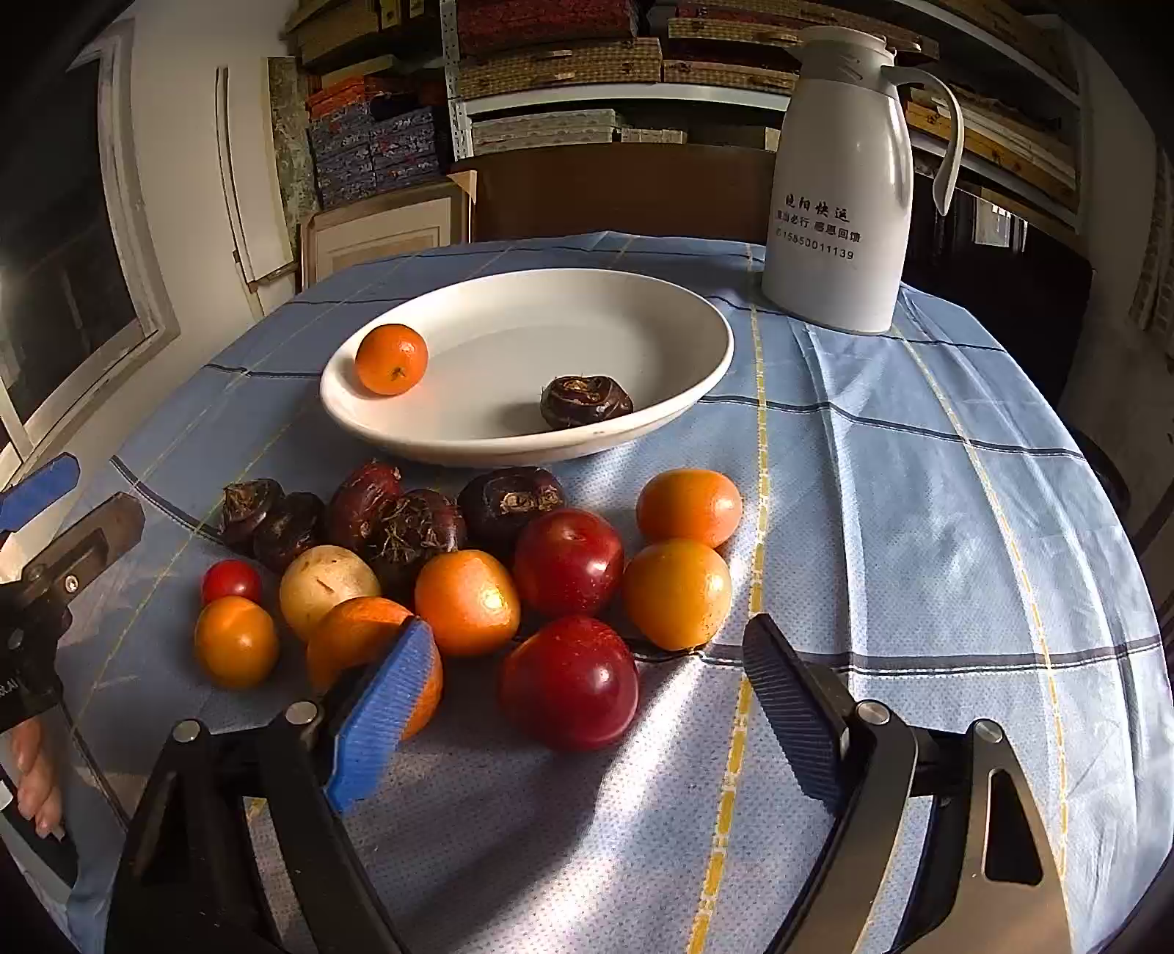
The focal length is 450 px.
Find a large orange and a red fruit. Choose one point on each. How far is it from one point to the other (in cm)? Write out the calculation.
Large orange: at (467, 597), depth ≈ 13.3 cm
Red fruit: at (569, 687), depth ≈ 11.2 cm
Difference in the image plane ≈ 3.8 cm
Depth difference = 13.3 − 11.2 = 2.1 cm
Distance = √(difference in the image plane² + depth difference²) = √(3.8² + 2.1²) = 4.3 cm
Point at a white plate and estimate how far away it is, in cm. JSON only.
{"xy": [499, 336], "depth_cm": 31.9}
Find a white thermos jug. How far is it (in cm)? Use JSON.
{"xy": [841, 197], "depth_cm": 26.2}
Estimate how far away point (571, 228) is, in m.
1.033
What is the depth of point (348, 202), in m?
1.080
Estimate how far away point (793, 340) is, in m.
0.319
